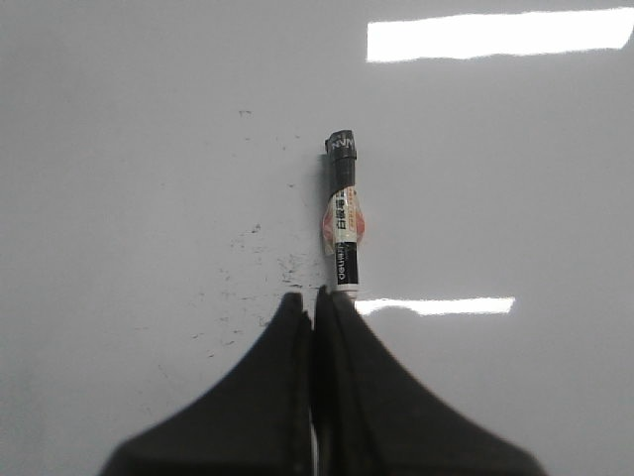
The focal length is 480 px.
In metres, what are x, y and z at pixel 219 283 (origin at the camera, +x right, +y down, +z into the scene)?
(-0.069, 0.047, 0.342)

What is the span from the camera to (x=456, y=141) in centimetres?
36.7

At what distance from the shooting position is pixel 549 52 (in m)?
0.384

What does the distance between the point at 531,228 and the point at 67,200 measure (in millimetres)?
336

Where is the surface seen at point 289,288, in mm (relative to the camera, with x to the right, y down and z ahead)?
(-20, 51, 342)

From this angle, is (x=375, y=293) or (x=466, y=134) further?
(x=466, y=134)

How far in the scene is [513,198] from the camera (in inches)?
14.04

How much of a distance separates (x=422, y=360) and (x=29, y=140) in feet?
1.073

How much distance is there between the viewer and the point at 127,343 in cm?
33.2

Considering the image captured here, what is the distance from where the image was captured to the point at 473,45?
1.264 feet

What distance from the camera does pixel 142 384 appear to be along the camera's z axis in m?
0.326

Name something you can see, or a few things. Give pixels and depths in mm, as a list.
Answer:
- board (140, 140): 366 mm
- black marker (343, 212): 329 mm

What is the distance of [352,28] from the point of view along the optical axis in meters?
0.389

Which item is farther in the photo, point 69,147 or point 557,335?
point 69,147

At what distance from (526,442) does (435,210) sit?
16.3 centimetres

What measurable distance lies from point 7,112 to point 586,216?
17.19 inches

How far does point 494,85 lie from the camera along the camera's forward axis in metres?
0.378
